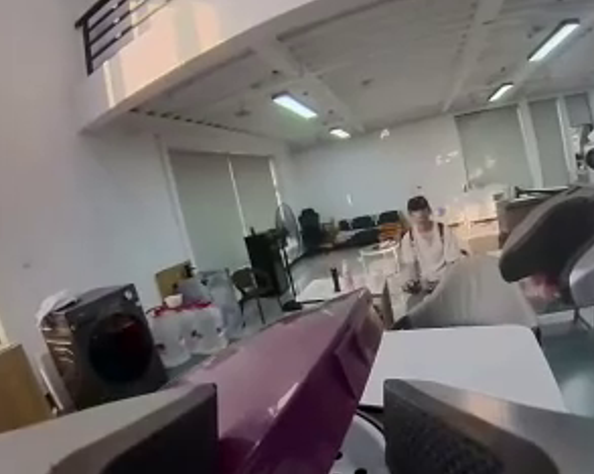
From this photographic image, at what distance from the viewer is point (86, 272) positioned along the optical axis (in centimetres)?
259.9

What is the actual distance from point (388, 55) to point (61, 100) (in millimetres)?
3636

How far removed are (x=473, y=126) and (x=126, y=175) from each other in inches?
226.51

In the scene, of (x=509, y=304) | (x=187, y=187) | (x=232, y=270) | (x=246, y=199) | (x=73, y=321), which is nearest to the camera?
(x=509, y=304)

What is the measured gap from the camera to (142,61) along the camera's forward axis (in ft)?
7.280

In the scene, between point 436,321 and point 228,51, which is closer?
point 436,321

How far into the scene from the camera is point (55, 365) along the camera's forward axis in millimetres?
1831

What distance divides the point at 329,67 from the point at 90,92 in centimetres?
262.1

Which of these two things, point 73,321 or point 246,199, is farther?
point 246,199

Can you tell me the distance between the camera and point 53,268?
2.298 meters

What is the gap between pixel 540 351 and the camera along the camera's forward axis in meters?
0.527

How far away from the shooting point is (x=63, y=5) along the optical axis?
7.938ft

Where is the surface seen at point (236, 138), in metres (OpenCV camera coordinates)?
(-1.135, -1.835, 5.486)

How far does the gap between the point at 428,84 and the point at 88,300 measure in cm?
536.6

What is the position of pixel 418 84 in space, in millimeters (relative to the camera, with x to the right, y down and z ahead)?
(1938, -2450, 4387)

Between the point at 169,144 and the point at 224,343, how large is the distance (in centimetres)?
272.5

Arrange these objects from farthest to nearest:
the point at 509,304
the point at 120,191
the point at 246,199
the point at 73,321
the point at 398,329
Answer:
the point at 246,199 > the point at 120,191 > the point at 73,321 > the point at 398,329 > the point at 509,304

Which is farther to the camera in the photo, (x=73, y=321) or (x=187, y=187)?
(x=187, y=187)

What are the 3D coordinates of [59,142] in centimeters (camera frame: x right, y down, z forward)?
(-229.7, -91.3, 246.4)

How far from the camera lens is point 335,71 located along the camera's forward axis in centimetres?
356.3

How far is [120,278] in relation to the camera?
115.92 inches

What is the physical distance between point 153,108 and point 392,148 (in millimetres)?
4250

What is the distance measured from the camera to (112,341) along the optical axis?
188.4cm
